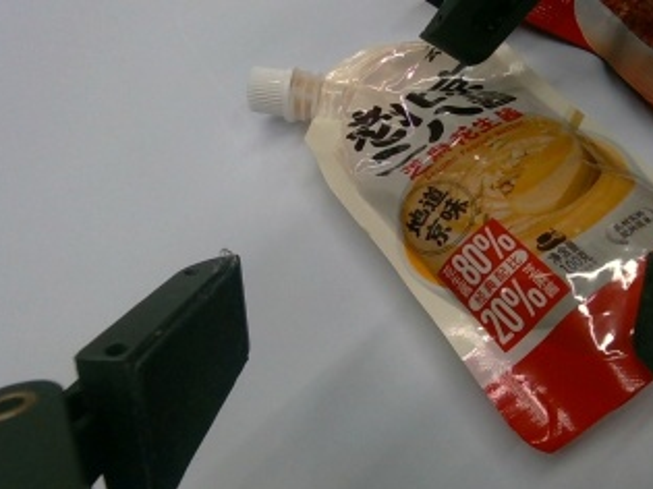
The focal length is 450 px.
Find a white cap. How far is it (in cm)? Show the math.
Location: (268, 92)
Opposite edges: (270, 69), (270, 112)
Span in pixels = 112 - 69 = 43 px
Real span: about 1.6 cm
Depth = focal length * real span / span in pixels = 450 * 1.6 / 43 = 16.7 cm
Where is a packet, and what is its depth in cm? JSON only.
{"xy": [515, 214], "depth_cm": 12.5}
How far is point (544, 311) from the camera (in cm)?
11.2
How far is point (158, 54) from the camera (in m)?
0.22
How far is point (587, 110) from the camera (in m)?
0.17
